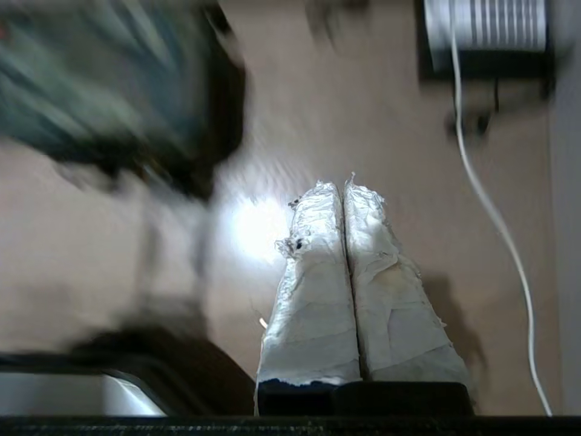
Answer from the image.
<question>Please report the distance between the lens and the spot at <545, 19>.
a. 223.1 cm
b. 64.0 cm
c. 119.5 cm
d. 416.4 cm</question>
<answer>b. 64.0 cm</answer>
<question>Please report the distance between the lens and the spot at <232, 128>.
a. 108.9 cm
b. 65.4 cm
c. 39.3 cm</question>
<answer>b. 65.4 cm</answer>
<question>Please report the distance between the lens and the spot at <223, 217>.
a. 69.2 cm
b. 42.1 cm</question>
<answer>a. 69.2 cm</answer>
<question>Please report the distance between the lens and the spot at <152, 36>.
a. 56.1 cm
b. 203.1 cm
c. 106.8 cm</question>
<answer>a. 56.1 cm</answer>
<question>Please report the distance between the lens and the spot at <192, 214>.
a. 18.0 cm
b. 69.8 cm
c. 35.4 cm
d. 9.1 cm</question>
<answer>b. 69.8 cm</answer>
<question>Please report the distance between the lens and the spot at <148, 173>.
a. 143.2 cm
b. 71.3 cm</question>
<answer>b. 71.3 cm</answer>
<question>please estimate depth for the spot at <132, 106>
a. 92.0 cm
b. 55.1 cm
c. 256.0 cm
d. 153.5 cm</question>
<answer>b. 55.1 cm</answer>
